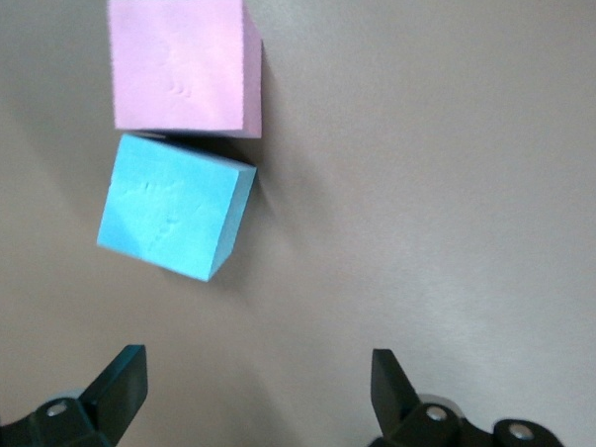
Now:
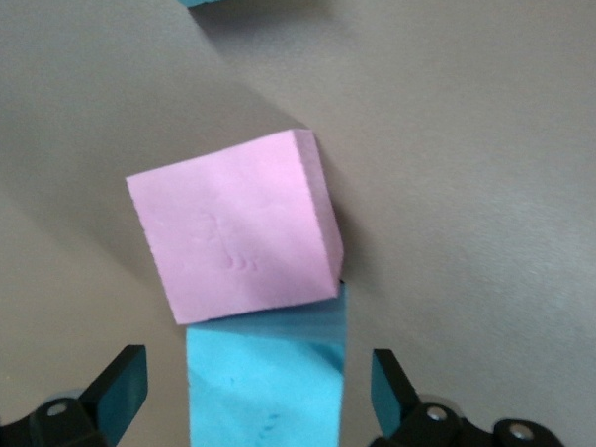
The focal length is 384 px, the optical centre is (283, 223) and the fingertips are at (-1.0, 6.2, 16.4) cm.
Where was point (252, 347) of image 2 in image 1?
[171, 161]
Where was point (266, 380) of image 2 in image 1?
[176, 190]
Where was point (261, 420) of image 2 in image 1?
[162, 224]
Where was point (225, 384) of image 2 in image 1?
[142, 187]
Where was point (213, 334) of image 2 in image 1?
[143, 143]
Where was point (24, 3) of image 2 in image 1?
out of view
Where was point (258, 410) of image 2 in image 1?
[163, 215]
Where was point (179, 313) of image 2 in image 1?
[120, 119]
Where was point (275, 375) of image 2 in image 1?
[182, 187]
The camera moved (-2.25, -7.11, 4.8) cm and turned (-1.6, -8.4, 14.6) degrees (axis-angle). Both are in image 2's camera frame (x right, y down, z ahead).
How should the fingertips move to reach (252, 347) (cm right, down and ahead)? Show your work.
In image 1: (171, 161)
Lens distortion: small
Without the rotation = (171, 161) rotated by (1.6, 8.4, -14.6) degrees = (216, 175)
Shift in y = 175 - 347 = -172 px
Pixels from centre = 175 - 223 = -48 px
Depth = (focal length * move down - pixels from centre * move ahead) / shift = (384 * (-7.11) - (-48) * 4.8) / (-172) = (-2730.24 - (-230.4)) / (-172) = -2499.84 / (-172) = 14.5 cm
Right of the camera = (x - centre x) * depth / focal length = (252 - 283) * 14.5 / 384 = -1.2 cm
Down from the camera = (y - centre y) * depth / focal length = (347 - 223) * 14.5 / 384 = 4.7 cm
Offset = (right, down, depth) - fingertips = (-1.2, 4.7, 14.5) - (-1.0, 6.2, 16.4) = (-0.2, -1.5, -1.9) cm
Is that point where the fingertips would close? maybe
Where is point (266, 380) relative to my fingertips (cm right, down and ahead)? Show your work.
In image 1: (176, 190)
Lens distortion: small
Without the rotation = (176, 190) rotated by (1.6, 8.4, -14.6) degrees = (228, 201)
Shift in y = 201 - 380 = -179 px
Pixels from centre = 201 - 223 = -22 px
Depth = (focal length * move down - pixels from centre * move ahead) / shift = (384 * (-7.11) - (-22) * 4.8) / (-179) = (-2730.24 - (-105.6)) / (-179) = -2624.64 / (-179) = 14.7 cm
Right of the camera = (x - centre x) * depth / focal length = (266 - 283) * 14.7 / 384 = -0.7 cm
Down from the camera = (y - centre y) * depth / focal length = (380 - 223) * 14.7 / 384 = 6.0 cm
Offset = (right, down, depth) - fingertips = (-0.7, 6.0, 14.7) - (-1.0, 6.2, 16.4) = (0.3, -0.2, -1.7) cm
Is that point where the fingertips would close? yes
